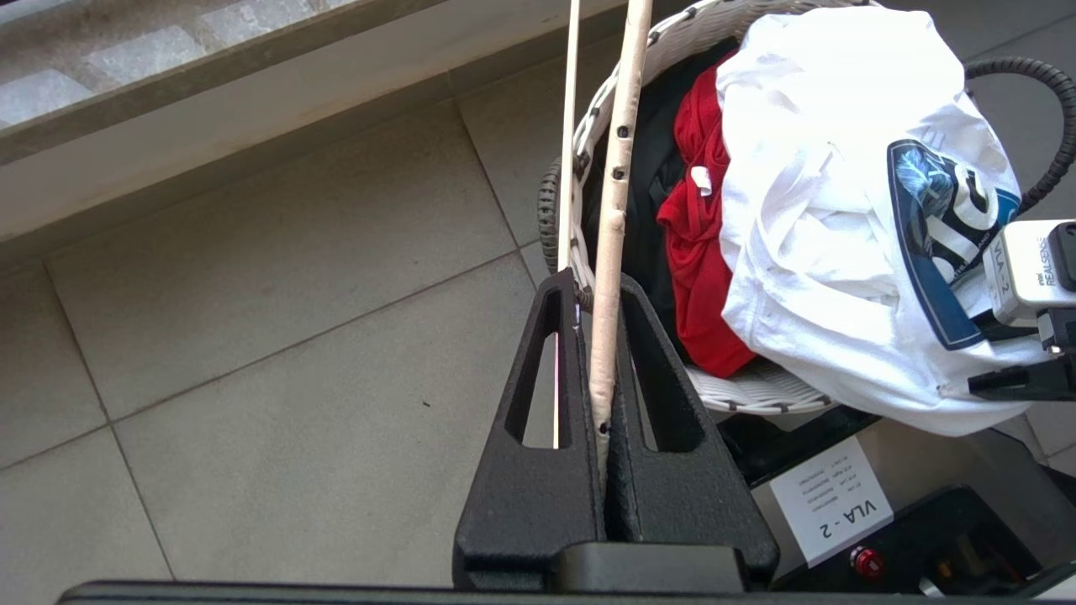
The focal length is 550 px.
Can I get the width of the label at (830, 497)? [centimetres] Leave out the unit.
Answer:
9.7
